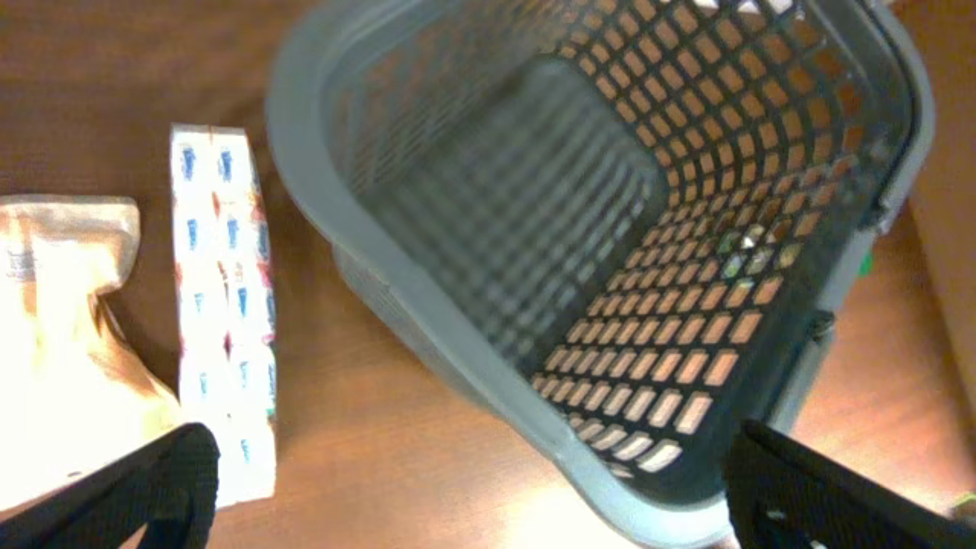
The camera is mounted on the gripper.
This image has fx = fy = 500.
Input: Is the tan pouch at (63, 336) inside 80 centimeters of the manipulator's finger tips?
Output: yes
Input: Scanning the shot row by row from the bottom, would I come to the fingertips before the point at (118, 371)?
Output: yes
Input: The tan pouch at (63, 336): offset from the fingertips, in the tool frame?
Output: 30.2 centimeters to the left; 11.9 centimeters down; 22.1 centimeters forward
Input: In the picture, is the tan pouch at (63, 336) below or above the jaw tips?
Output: above
